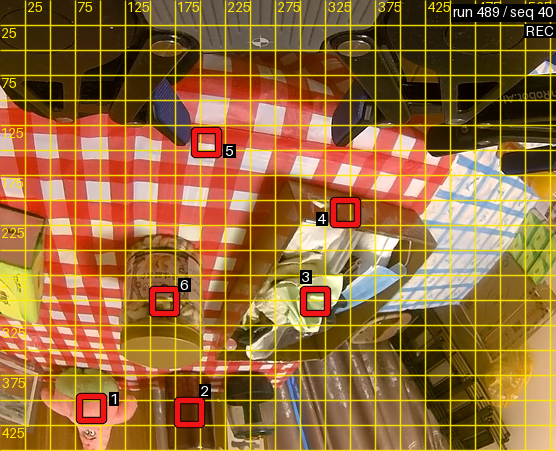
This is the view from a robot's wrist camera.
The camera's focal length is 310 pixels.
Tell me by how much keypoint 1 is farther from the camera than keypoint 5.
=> Roughly 22.4 centimetres farther from the camera.
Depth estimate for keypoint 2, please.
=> 60.7 centimetres.
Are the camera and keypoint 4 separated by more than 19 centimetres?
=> yes
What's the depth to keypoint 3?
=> 38.3 centimetres.
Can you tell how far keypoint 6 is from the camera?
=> I'd say 30.9 centimetres.
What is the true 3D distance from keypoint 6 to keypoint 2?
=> 46.0 centimetres
